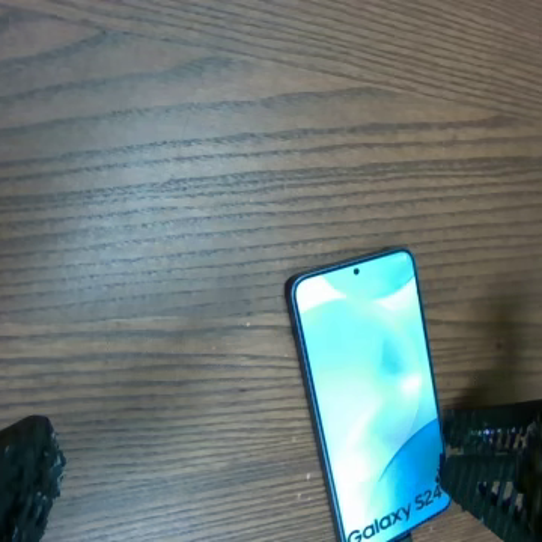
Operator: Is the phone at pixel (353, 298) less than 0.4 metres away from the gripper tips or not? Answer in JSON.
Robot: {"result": true}
